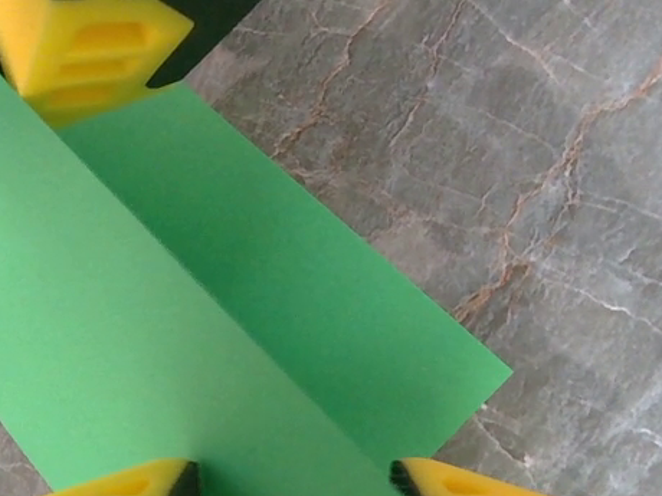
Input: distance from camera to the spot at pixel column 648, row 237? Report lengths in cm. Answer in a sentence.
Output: I'd say 11 centimetres.
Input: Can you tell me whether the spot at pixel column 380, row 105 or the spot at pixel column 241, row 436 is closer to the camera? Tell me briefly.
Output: the spot at pixel column 241, row 436
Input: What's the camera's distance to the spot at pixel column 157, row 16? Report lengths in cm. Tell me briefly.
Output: 6 centimetres from the camera.
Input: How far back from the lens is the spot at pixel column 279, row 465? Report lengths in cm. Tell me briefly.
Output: About 8 centimetres from the camera.
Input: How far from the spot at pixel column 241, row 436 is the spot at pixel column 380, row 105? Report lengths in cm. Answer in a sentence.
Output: I get 8 centimetres.
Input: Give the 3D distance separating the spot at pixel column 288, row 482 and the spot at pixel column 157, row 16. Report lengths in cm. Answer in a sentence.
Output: The distance is about 6 centimetres.
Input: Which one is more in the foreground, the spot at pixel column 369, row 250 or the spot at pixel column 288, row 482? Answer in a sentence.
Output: The spot at pixel column 288, row 482 is nearer.
